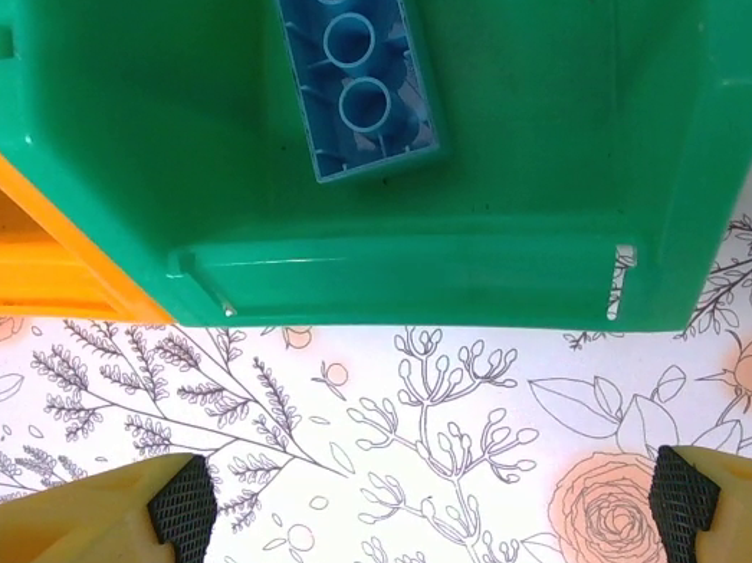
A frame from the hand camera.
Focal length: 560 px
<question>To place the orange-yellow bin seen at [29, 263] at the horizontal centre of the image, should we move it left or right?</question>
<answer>Right</answer>
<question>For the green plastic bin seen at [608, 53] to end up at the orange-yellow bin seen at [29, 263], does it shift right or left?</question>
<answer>Left</answer>
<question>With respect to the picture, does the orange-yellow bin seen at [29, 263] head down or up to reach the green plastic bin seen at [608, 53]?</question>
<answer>Up</answer>
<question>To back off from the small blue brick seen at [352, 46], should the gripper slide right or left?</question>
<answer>Right</answer>
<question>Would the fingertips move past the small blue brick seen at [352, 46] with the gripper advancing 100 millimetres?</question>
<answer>Yes</answer>
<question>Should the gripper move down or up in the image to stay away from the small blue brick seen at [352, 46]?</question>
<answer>Down</answer>
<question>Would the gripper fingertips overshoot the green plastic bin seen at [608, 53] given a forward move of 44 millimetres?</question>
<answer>No</answer>
